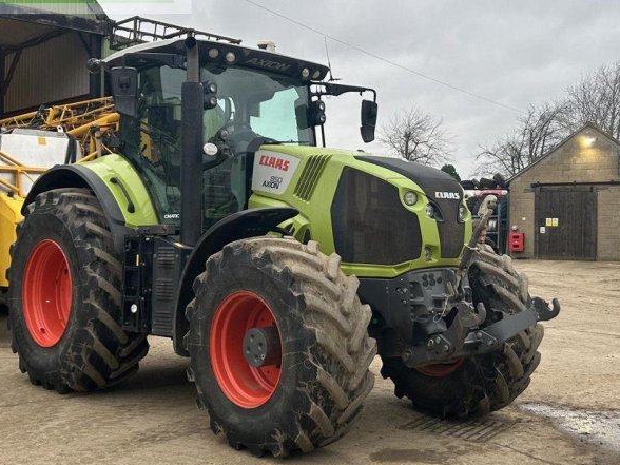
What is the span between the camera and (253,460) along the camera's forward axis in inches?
174

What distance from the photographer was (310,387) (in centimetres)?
412

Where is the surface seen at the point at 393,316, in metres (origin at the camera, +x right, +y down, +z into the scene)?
(0.53, 0.53, 4.71)

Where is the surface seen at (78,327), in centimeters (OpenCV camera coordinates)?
(-174, 71, 570)

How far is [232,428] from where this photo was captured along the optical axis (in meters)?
4.55

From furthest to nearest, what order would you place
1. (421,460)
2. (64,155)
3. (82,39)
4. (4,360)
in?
(82,39)
(64,155)
(4,360)
(421,460)

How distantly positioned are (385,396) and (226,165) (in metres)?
2.37

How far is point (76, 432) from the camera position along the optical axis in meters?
4.99

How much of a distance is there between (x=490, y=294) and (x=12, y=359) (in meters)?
5.03

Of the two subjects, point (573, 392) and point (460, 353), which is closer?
point (460, 353)

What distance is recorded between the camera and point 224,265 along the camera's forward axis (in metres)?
4.62

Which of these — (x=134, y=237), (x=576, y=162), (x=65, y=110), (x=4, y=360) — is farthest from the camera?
(x=576, y=162)

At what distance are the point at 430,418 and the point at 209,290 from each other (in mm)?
2047

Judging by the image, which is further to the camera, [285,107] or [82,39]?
[82,39]

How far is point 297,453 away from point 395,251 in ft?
4.49

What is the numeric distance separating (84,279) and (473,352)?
114 inches

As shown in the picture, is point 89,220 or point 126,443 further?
point 89,220

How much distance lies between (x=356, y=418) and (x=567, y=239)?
2510cm

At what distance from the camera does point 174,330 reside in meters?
5.15

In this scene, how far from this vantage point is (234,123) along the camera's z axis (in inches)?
222

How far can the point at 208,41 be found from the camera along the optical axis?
5339 mm

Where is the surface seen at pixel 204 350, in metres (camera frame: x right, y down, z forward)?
(-0.66, 0.74, 4.75)

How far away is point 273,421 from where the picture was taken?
431 cm
